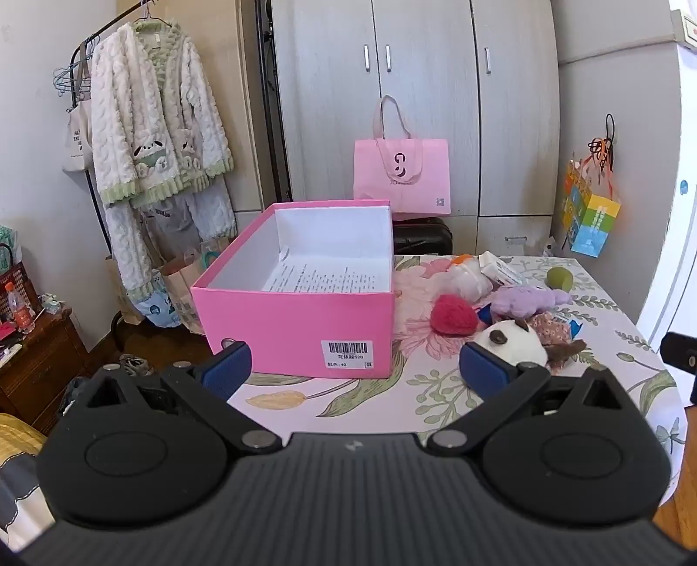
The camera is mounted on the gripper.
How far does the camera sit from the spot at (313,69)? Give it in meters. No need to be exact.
0.97
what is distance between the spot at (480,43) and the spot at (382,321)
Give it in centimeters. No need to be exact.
110
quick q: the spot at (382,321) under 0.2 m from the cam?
No.
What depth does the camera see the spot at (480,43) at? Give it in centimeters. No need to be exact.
87
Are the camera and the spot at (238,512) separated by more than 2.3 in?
No.
